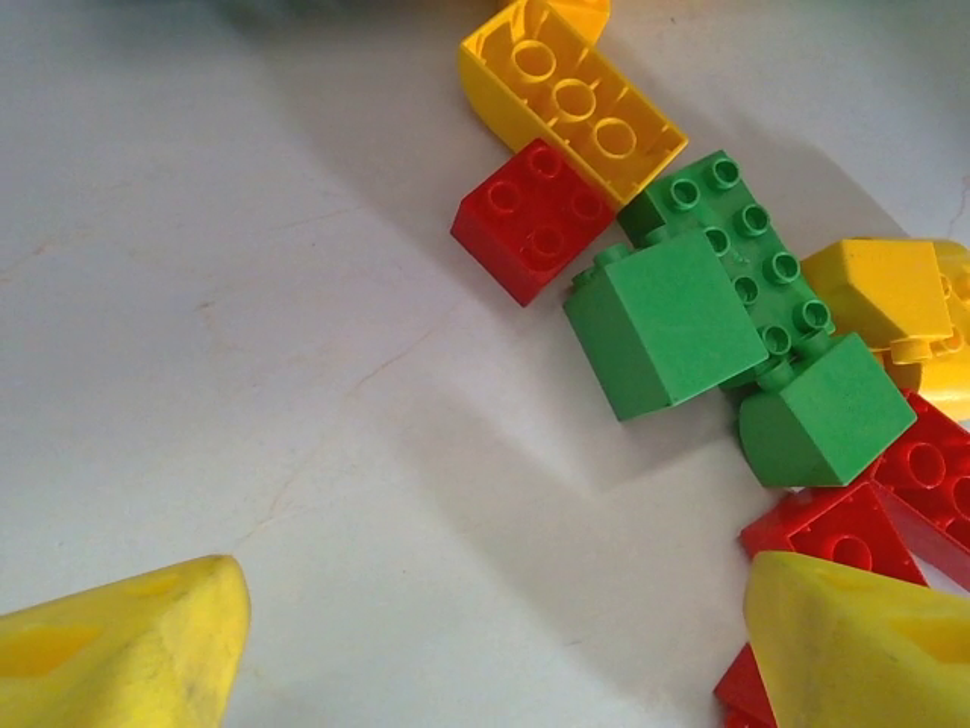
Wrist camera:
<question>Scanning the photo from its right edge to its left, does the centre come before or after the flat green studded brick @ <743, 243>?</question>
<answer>after</answer>
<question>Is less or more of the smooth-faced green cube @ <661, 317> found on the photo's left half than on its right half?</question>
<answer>less</answer>
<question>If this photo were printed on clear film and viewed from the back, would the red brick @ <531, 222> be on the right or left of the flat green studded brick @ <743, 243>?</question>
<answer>right</answer>
